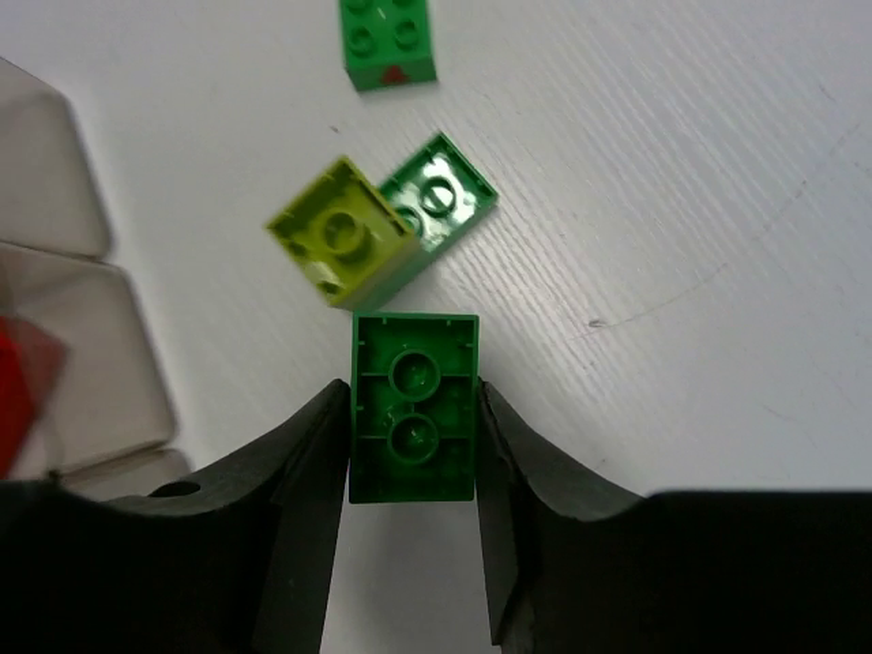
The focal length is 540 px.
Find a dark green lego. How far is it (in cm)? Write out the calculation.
Location: (414, 406)
Endpoints: (413, 502), (417, 314)
Size in the image = √((417 - 413)² + (502 - 314)²) = 188 px
True size ≈ 4.5 cm
Depth = focal length · true size / size in the image = 540 · 4.5 / 188 = 12.9 cm
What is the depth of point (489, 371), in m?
0.198
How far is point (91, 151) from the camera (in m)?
0.217
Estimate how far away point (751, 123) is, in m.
0.190
